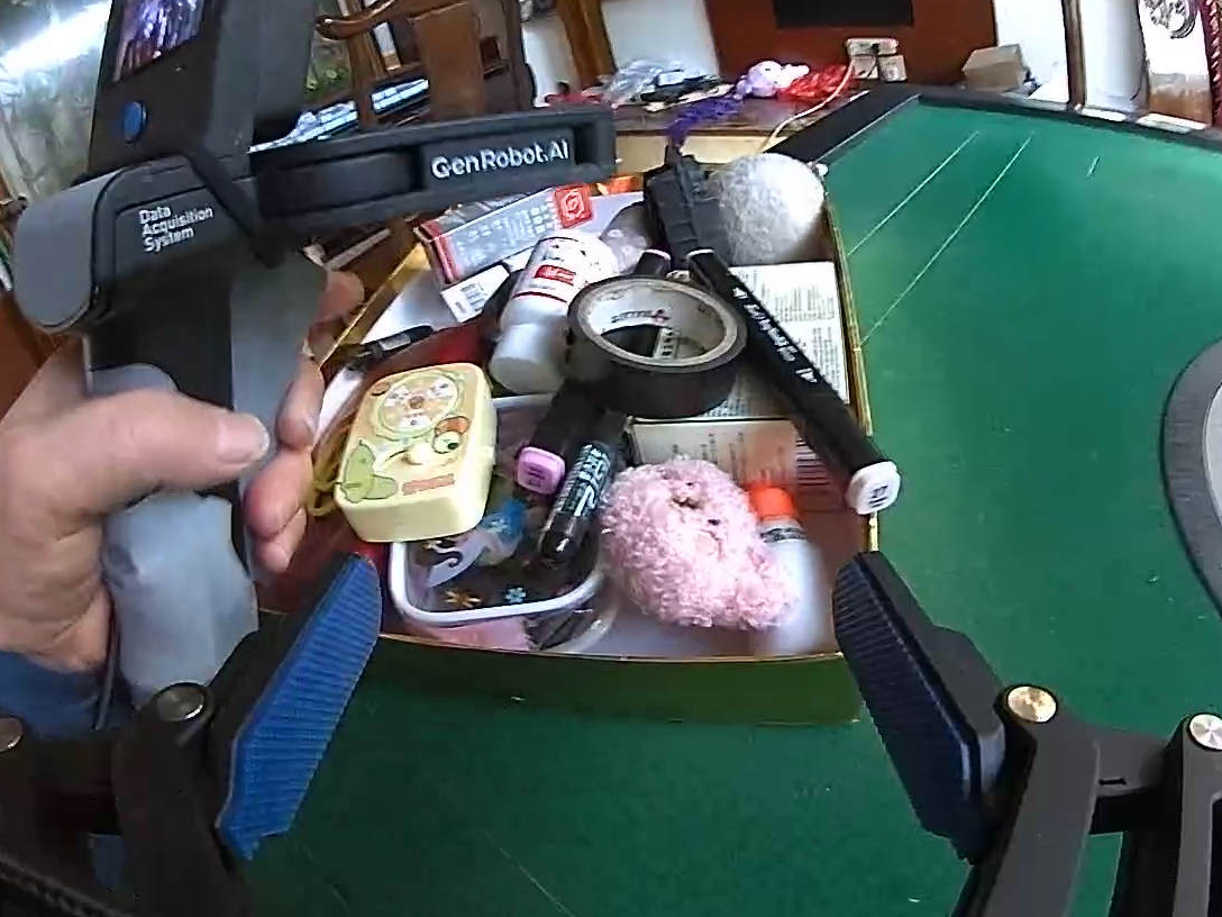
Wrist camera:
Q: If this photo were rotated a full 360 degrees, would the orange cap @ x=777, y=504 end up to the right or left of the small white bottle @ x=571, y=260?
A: right
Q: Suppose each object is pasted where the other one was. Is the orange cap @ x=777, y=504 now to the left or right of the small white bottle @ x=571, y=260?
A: left
